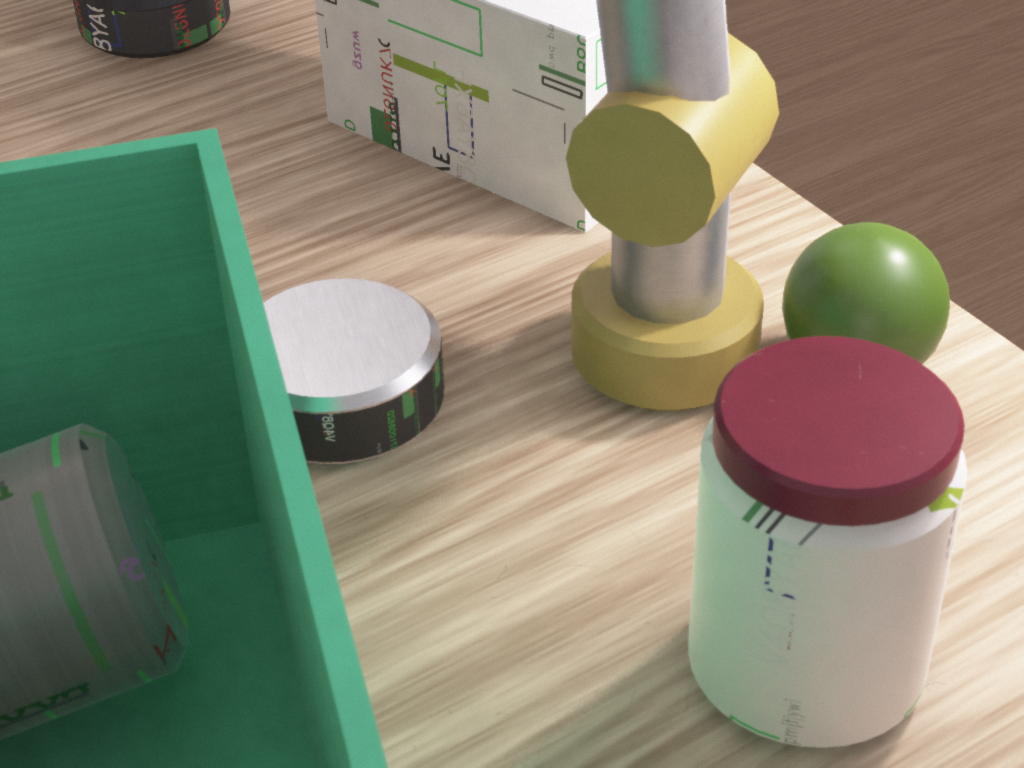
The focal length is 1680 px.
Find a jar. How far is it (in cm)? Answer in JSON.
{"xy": [823, 538], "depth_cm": 48.9}
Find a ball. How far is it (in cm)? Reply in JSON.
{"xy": [868, 290], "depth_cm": 65.0}
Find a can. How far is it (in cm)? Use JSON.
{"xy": [357, 367], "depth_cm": 65.7}
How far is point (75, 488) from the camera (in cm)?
49.7
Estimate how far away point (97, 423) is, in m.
0.588
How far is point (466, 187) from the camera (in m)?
0.818
